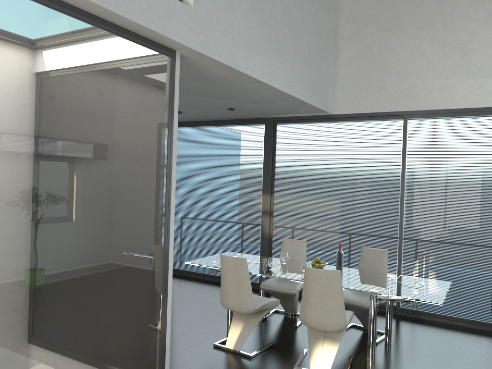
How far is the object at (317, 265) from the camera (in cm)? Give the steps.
Endpoints: (307, 264), (326, 264)
Physical span ≈ 20.9 cm
Span in pixels = 326 - 307 = 19 px
Focal length ≈ 430 px
Depth = focal length * physical span / span in pixels = 430 * 20.9 / 19 = 473.0 cm
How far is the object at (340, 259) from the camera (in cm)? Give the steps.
Endpoints: (341, 242), (340, 272)
Physical span ≈ 32.0 cm
Span in pixels = sqrt((341 - 340)^2 + (272 - 242)^2) = 30 px
Depth = focal length * physical span / span in pixels = 430 * 32.0 / 30 = 458.7 cm
